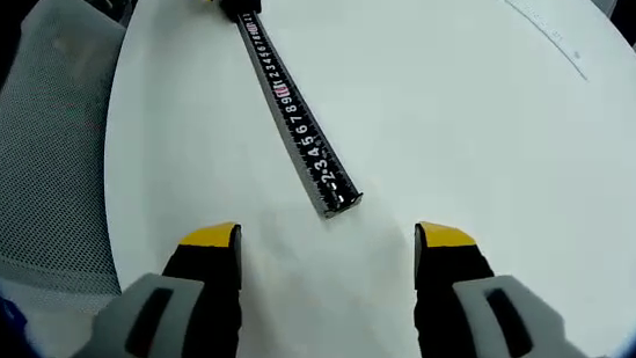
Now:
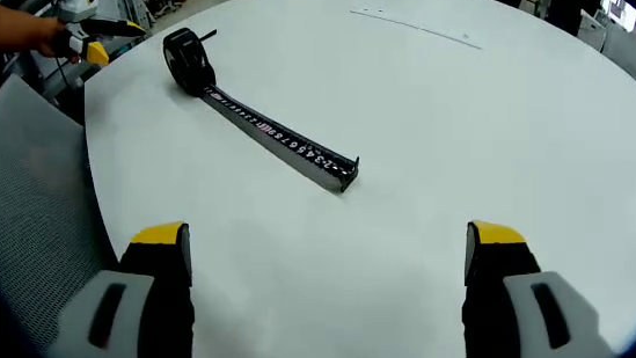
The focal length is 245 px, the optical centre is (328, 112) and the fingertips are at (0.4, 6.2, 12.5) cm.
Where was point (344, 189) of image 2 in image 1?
[333, 217]
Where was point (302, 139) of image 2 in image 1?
[315, 126]
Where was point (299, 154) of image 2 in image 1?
[300, 148]
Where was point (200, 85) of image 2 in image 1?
[240, 10]
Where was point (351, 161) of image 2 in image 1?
[355, 190]
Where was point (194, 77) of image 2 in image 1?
out of view
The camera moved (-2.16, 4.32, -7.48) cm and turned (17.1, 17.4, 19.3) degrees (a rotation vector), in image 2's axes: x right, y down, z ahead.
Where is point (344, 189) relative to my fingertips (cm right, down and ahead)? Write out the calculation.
Match in image 1: (333, 217)
Lens distortion: small
With the camera's turn undone = (333, 217) rotated by (-17.1, -17.4, -19.3) degrees = (308, 326)
Parallax in y = 326 - 189 = 137 px
Pixels from centre = 326 - 112 = 214 px
Depth = (focal length * move down - pixels from centre * move ahead) / parallax = (245 * 4.32 - 214 * (-7.48)) / 137 = (1058.4 - (-1600.72)) / 137 = 2659.12 / 137 = 19.4 cm
Right of the camera ≈ 1.3 cm
Down from the camera ≈ 6.3 cm
Offset = (right, down, depth) - fingertips = (1.3, 6.3, 19.4) - (0.4, 6.2, 12.5) = (0.9, 0.1, 6.9) cm
If I closed now, would that point be between the fingertips? no
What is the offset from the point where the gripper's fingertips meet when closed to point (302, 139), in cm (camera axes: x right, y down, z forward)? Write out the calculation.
Match in image 1: (315, 126)
Lens distortion: small
With the camera's turn undone = (315, 126) rotated by (-17.1, -17.4, -19.3) degrees = (254, 223)
Parallax in y = 223 - 139 = 84 px
Pixels from centre = 223 - 112 = 111 px
Depth = (focal length * move down - pixels from centre * move ahead) / parallax = (245 * 4.32 - 111 * (-7.48)) / 84 = (1058.4 - (-830.28)) / 84 = 1888.68 / 84 = 22.5 cm
Right of the camera = (x - centre x) * depth / focal length = (302 - 328) * 22.5 / 245 = -2.4 cm
Down from the camera = (y - centre y) * depth / focal length = (139 - 112) * 22.5 / 245 = 2.5 cm
Offset = (right, down, depth) - fingertips = (-2.4, 2.5, 22.5) - (0.4, 6.2, 12.5) = (-2.8, -3.7, 10.0) cm
If I closed now, would that point be between the fingertips? no
